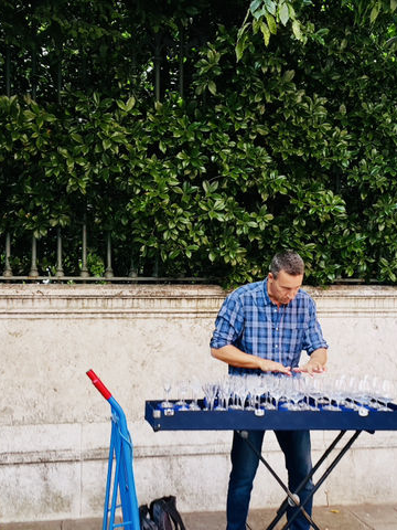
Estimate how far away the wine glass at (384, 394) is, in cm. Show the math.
Edge pixels: (383, 379), (384, 410)
True size ≈ 17.7 cm
Size in pixels = √((384 − 383)² + (410 − 379)²) = 31 px
Focal length ≈ 630 px
Distance = focal length × true size / size in pixels = 630 × 17.7 / 31 = 359.7 cm
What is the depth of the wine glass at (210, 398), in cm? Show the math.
Edge pixels: (212, 383), (210, 410)
True size ≈ 14.9 cm
Size in pixels = √((212 − 210)² + (410 − 383)²) = 27 px
Distance = focal length × true size / size in pixels = 630 × 14.9 / 27 = 347.7 cm
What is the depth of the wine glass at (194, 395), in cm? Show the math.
Edge pixels: (194, 379), (194, 410)
True size ≈ 17.5 cm
Size in pixels = 410 − 379 = 31 px
Distance = focal length × true size / size in pixels = 630 × 17.5 / 31 = 355.6 cm
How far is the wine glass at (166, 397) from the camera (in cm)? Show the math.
Edge pixels: (167, 382), (165, 408)
True size ≈ 14.6 cm
Size in pixels = √((167 − 165)² + (408 − 382)²) = 26 px
Distance = focal length × true size / size in pixels = 630 × 14.6 / 26 = 353.8 cm
